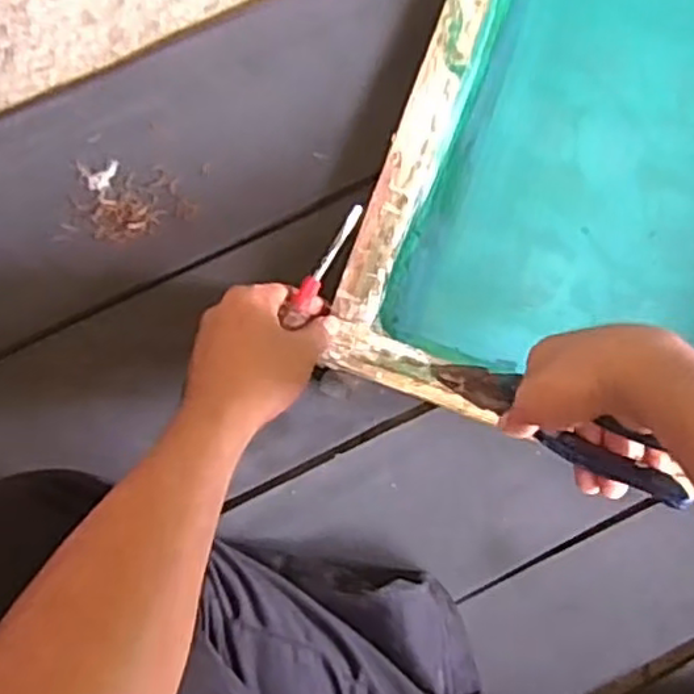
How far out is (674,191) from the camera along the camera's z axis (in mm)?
634

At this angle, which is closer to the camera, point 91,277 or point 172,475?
point 172,475

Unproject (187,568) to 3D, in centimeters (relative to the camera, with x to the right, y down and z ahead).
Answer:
(-8.5, 12.0, 43.9)

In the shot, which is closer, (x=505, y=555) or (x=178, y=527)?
(x=178, y=527)

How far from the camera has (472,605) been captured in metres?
0.60

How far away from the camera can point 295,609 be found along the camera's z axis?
20.59 inches

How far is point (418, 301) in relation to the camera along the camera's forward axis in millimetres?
626

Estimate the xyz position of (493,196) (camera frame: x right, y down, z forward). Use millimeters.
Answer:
(118, -119, 636)

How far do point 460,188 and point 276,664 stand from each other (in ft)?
1.23

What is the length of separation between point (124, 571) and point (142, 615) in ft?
0.08

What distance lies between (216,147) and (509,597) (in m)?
0.41

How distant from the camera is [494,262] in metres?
0.63

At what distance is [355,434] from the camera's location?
62.4cm

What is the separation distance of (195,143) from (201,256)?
0.09 meters

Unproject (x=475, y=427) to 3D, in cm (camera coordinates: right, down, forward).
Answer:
(9.9, 6.2, 60.6)

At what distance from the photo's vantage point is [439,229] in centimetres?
63.1

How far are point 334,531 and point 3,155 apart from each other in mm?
377

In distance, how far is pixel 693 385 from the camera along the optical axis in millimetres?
367

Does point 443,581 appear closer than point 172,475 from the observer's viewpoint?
No

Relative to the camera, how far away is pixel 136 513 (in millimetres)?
428

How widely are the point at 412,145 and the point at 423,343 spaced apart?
0.493ft
